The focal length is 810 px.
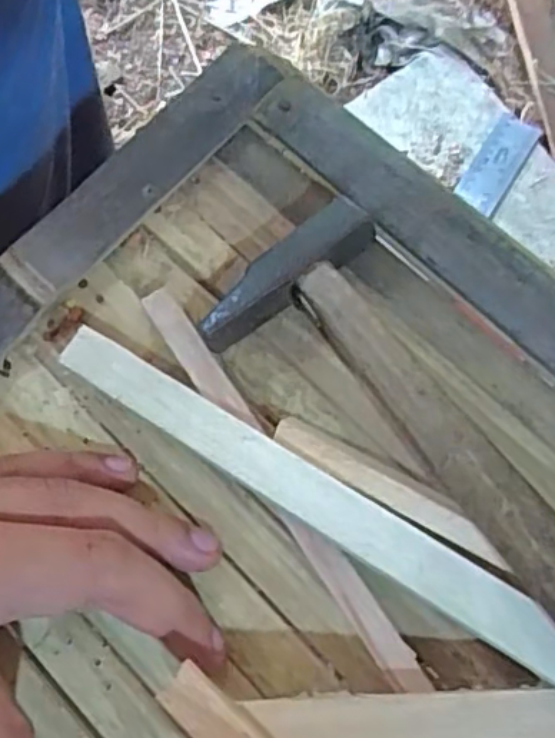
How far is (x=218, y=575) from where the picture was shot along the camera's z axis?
0.269m

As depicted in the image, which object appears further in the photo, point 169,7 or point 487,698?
point 169,7

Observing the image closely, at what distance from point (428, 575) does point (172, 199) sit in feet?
0.525

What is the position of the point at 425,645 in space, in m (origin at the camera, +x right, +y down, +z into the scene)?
(0.046, 0.087, 0.259)

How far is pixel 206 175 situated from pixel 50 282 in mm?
70

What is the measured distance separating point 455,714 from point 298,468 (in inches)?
3.25

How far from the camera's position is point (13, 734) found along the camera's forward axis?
8.84 inches

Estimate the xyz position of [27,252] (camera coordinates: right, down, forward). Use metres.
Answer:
(-0.090, -0.042, 0.287)

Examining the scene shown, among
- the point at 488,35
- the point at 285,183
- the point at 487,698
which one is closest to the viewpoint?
the point at 487,698

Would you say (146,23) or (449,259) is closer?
(449,259)

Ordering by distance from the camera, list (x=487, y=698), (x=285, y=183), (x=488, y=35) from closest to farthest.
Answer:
1. (x=487, y=698)
2. (x=285, y=183)
3. (x=488, y=35)

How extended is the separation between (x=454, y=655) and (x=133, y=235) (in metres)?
0.180

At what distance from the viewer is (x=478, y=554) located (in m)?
0.244

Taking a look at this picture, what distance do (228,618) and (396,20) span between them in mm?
596

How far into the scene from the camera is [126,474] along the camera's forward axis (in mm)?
271

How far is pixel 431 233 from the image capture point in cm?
27.7

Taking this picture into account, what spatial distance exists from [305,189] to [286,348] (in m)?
0.062

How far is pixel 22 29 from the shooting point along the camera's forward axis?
1.037 ft

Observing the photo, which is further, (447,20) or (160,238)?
(447,20)

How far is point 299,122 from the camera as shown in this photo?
0.963 ft

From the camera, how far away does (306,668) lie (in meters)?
0.262

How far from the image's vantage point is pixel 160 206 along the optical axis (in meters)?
0.296

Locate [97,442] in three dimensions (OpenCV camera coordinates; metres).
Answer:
(-0.063, 0.026, 0.282)
